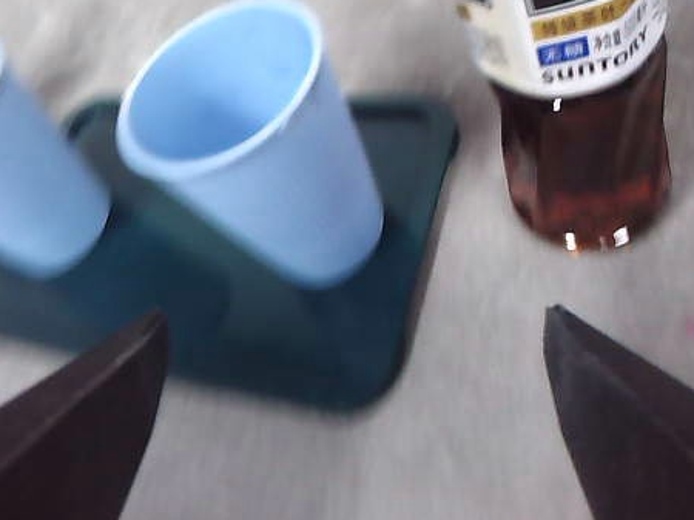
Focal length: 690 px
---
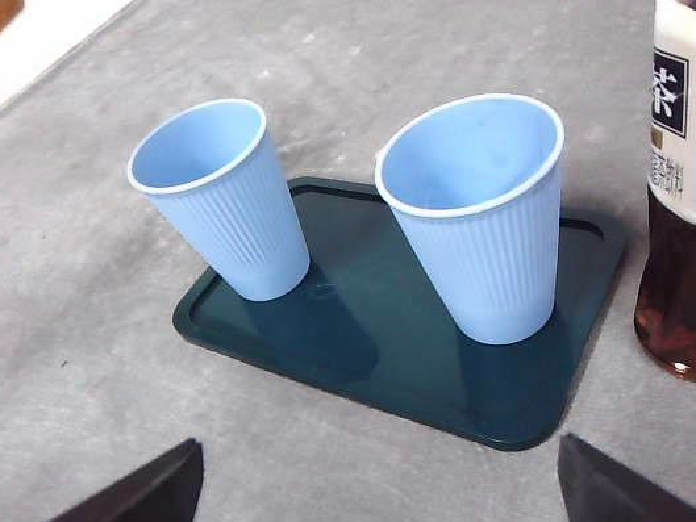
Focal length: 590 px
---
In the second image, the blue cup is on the left.
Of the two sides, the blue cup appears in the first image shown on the left.
